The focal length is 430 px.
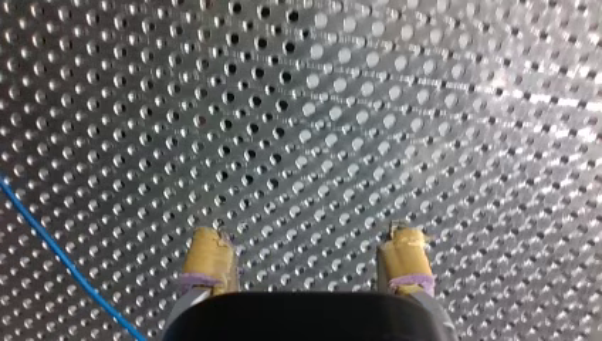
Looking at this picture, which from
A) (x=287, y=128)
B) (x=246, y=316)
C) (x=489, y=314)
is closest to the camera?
(x=246, y=316)

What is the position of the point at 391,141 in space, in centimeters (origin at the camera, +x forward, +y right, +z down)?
(31.7, 6.6, -3.0)

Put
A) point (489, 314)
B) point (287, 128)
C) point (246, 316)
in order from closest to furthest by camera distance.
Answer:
point (246, 316), point (287, 128), point (489, 314)

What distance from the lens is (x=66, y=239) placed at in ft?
1.161

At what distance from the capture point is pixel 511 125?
0.309 metres

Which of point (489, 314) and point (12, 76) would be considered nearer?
point (12, 76)

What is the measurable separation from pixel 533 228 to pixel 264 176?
0.689 ft

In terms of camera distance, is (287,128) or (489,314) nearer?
(287,128)

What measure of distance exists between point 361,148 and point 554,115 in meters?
0.138

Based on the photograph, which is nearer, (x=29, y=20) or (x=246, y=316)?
(x=246, y=316)

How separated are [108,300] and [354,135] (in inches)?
9.89

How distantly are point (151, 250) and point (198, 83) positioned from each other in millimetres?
144

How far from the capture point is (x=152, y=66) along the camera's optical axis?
12.22 inches

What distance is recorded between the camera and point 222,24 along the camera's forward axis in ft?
0.985

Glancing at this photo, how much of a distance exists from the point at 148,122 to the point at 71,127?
61 mm

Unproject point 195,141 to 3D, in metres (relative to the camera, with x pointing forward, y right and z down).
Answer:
(0.325, -0.082, -0.031)

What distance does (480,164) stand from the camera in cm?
31.8

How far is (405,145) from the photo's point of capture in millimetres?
317

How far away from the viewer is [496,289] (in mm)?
346

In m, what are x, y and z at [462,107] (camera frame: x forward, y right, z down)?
(0.307, 0.114, -0.054)

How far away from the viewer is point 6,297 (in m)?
0.374

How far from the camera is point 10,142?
333 millimetres

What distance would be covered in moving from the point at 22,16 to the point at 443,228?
13.70 inches
